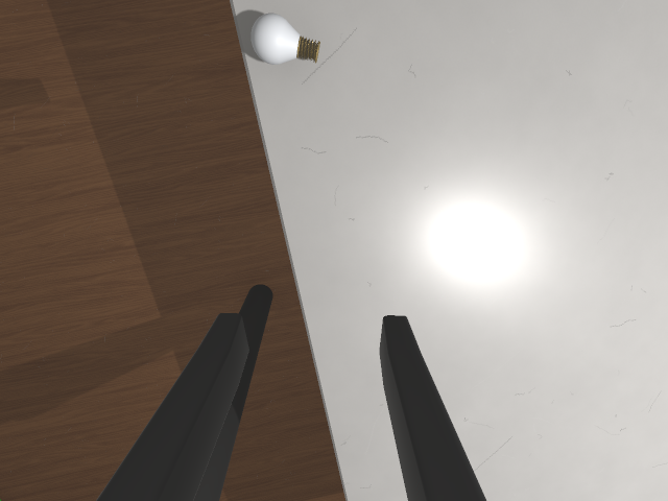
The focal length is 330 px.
Check: the bulb seen at (x=280, y=41) nearer than 8 cm to camera?
nope

Straight-line distance, the surface at (x=164, y=371) to the bulb seen at (x=280, y=41)? A rough figure will do.
around 136 cm

is the surface at (x=173, y=12) closer than 200 cm to the camera
yep

Which of the surface at (x=32, y=186) and the surface at (x=164, y=371) is at the front, depth-wise?
the surface at (x=32, y=186)

What is the distance between the camera and the surface at (x=266, y=254)? A rough figure will do.
around 116 cm

The surface at (x=341, y=146) and the surface at (x=563, y=293): which one is nearer to the camera?
the surface at (x=341, y=146)

Tell me the distance between the surface at (x=173, y=12) and the surface at (x=563, y=293). A rough figure will do.
around 120 cm

How far are the surface at (x=32, y=186) and the surface at (x=412, y=126) from each other? A rough figure will do.
around 131 cm

